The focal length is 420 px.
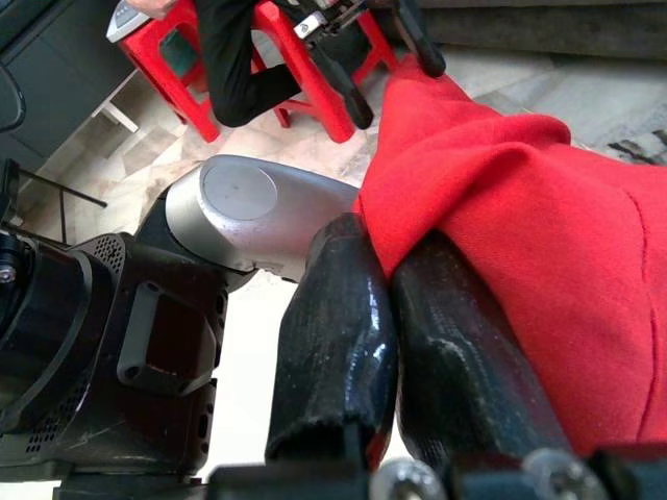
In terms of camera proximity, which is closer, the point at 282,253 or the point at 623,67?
the point at 282,253

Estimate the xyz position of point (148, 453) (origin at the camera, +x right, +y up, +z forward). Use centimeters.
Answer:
(-7.8, -8.8, 17.9)

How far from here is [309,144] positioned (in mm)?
1433

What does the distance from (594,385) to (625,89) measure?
1002 millimetres

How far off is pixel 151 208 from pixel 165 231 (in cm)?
2.6

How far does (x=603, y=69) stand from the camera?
2.842ft

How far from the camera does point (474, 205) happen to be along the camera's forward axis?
66 millimetres

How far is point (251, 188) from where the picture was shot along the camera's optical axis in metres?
0.287

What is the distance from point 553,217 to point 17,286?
0.618 ft

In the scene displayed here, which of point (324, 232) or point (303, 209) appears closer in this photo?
point (324, 232)

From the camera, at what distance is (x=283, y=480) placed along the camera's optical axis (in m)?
0.051

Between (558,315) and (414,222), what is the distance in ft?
0.083

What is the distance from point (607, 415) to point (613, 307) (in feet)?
0.051

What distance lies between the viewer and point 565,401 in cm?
6.2

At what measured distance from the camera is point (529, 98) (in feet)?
2.938

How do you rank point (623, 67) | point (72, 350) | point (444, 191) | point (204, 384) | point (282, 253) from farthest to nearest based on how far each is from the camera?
point (623, 67)
point (282, 253)
point (204, 384)
point (72, 350)
point (444, 191)

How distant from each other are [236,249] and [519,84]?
87.7cm

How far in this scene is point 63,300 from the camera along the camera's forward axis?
0.575 feet

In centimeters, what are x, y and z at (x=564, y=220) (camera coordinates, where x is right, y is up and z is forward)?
(3.6, 0.4, 6.5)

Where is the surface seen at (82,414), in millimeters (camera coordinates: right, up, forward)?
(-97, -65, 163)

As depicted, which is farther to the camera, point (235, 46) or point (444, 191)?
point (235, 46)

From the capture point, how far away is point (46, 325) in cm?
16.9

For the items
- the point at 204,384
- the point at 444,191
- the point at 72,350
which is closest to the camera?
the point at 444,191
